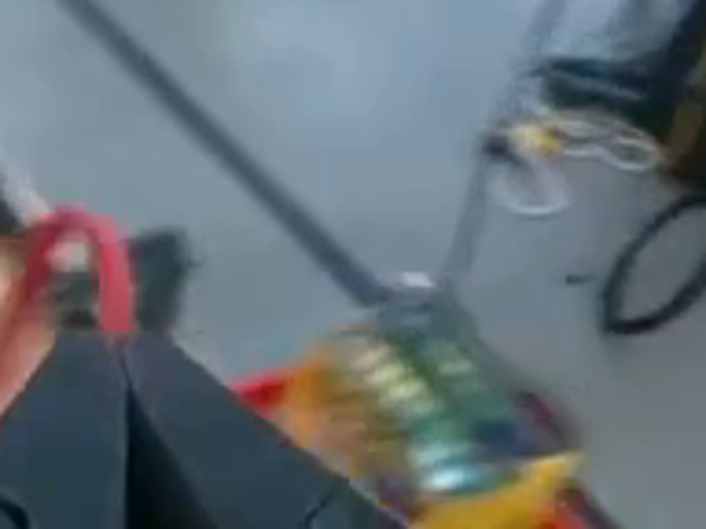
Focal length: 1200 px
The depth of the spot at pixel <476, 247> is 2.40 metres.
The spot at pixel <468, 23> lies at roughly 3.17 metres from the camera.
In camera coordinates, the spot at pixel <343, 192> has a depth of 2.43 metres.
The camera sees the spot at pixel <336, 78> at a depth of 2.78 metres.
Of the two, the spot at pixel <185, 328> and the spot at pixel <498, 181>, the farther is the spot at pixel <498, 181>.
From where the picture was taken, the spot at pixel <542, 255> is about 2.43 metres away.
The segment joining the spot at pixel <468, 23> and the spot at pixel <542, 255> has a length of 0.95 metres.
